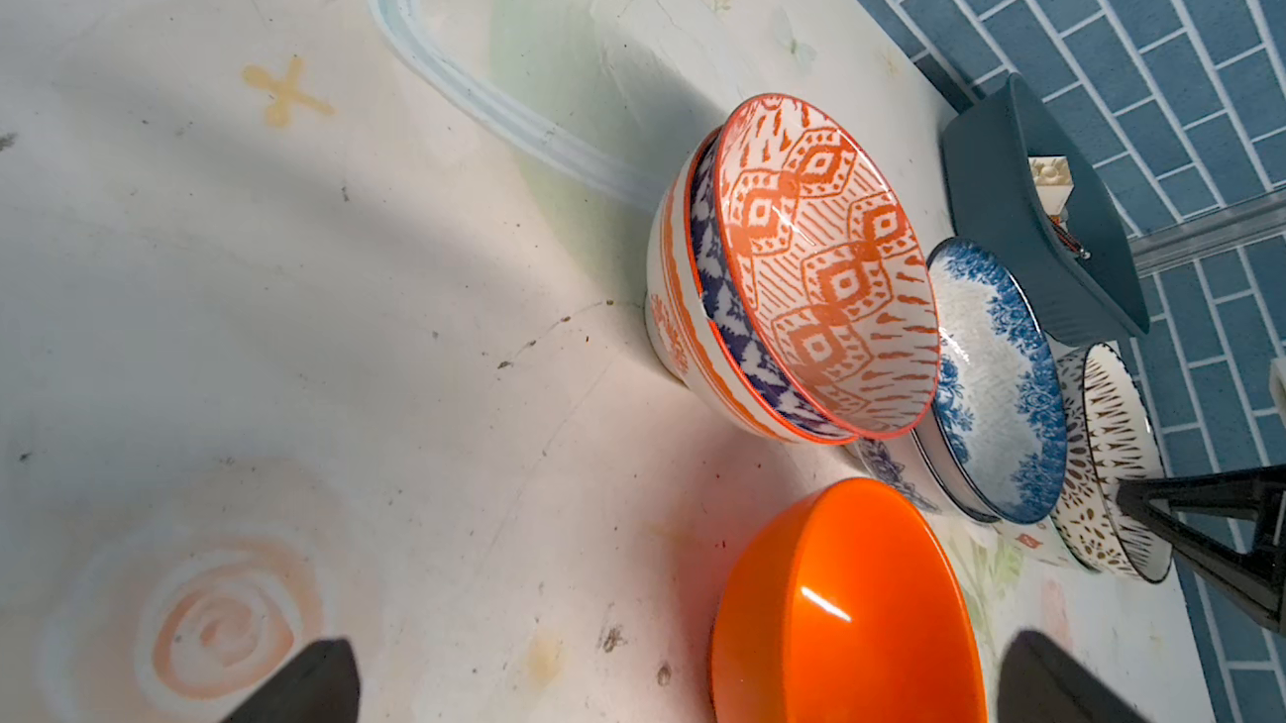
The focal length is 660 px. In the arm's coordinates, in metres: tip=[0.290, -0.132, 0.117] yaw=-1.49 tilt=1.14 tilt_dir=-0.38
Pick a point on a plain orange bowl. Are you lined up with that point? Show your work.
Plain orange bowl: pixel (844, 658)
Going straight down, the gripper lands at: (373, 642)
Error right in the image ≈ 0.175 m
Error up in the image ≈ -0.006 m
Image right, in the arm's axes = (cos(yaw), sin(yaw)) = (cos(-1.49), sin(-1.49)) = (0.081, -0.997)
Image up, in the arm's axes = (-sin(yaw), cos(yaw)) = (0.997, 0.081)
Move = error right × image right + error up × image up = 0.175 × (0.081, -0.997) + (-0.006) × (0.997, 0.081) = (0.008, -0.175) m
Goal = tip + move = (0.290, -0.132) + (0.008, -0.175) = (0.298, -0.307) m
Distance to move = √(0.008² + (-0.175)²) = 0.175 m
Lined up (within 0.02 m)? 0.175 ≥ 0.02, so no
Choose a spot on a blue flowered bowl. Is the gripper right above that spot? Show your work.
Blue flowered bowl: pixel (996, 402)
Going straight down, the gripper lands at: (373, 642)
Error right in the image ≈ 0.256 m
Error up in the image ≈ 0.095 m
Image right, in the arm's axes = (cos(yaw), sin(yaw)) = (cos(-1.49), sin(-1.49)) = (0.081, -0.997)
Image up, in the arm's axes = (-sin(yaw), cos(yaw)) = (0.997, 0.081)
Move = error right × image right + error up × image up = 0.256 × (0.081, -0.997) + 0.095 × (0.997, 0.081) = (0.115, -0.248) m
Goal = tip + move = (0.290, -0.132) + (0.115, -0.248) = (0.405, -0.380) m
Distance to move = √(0.115² + (-0.248)²) = 0.273 m
Lined up (within 0.02 m)? 0.273 ≥ 0.02, so no
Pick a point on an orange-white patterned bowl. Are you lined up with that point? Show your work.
Orange-white patterned bowl: pixel (817, 233)
Going straight down, the gripper lands at: (373, 642)
Error right in the image ≈ 0.137 m
Error up in the image ≈ 0.141 m
Image right, in the arm's axes = (cos(yaw), sin(yaw)) = (cos(-1.49), sin(-1.49)) = (0.081, -0.997)
Image up, in the arm's axes = (-sin(yaw), cos(yaw)) = (0.997, 0.081)
Move = error right × image right + error up × image up = 0.137 × (0.081, -0.997) + 0.141 × (0.997, 0.081) = (0.152, -0.125) m
Goal = tip + move = (0.290, -0.132) + (0.152, -0.125) = (0.442, -0.257) m
Distance to move = √(0.152² + (-0.125)²) = 0.197 m
Lined up (within 0.02 m)? 0.197 ≥ 0.02, so no
